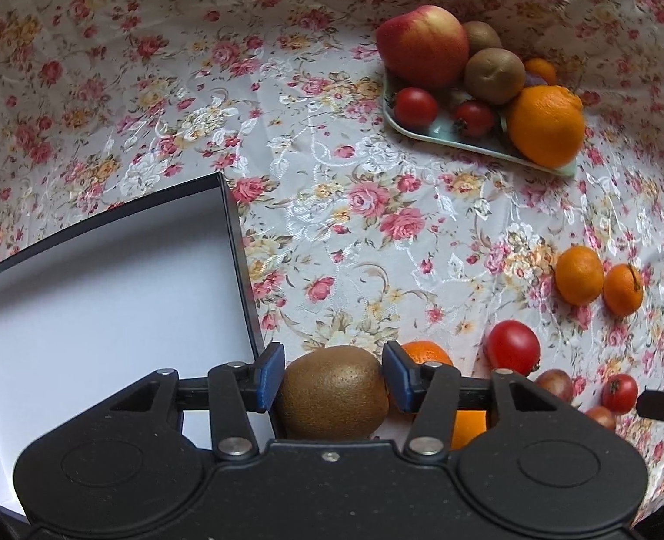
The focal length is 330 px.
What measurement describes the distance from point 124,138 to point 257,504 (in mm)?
304

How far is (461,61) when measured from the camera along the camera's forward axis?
0.642 feet

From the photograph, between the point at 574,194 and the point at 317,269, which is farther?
the point at 574,194

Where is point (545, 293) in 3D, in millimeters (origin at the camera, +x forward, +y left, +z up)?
(198, -154, -16)

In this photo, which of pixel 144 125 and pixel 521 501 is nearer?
pixel 521 501

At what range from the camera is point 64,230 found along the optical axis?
15.8 cm

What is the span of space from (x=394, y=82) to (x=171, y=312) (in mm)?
243

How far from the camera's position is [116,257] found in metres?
0.19

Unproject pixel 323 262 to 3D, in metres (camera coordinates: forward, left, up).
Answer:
(0.201, 0.005, 0.005)

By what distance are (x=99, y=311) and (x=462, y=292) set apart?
9.76 inches

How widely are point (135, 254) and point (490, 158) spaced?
0.28 m

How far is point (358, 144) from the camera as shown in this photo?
228mm

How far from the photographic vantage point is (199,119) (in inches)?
9.27

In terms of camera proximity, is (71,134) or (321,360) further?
(71,134)

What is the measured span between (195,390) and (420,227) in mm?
170

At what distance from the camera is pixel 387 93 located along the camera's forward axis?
23.2cm

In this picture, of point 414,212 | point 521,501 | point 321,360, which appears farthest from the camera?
point 414,212

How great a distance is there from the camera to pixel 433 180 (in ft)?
0.72

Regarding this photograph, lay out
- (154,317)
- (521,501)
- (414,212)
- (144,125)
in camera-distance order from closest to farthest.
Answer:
(521,501) → (154,317) → (414,212) → (144,125)

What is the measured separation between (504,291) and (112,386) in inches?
10.75

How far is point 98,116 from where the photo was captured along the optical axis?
233 mm

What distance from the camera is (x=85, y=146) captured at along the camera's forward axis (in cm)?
23.5

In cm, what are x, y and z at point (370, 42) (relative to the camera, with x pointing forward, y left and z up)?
(26.2, -3.8, 22.4)
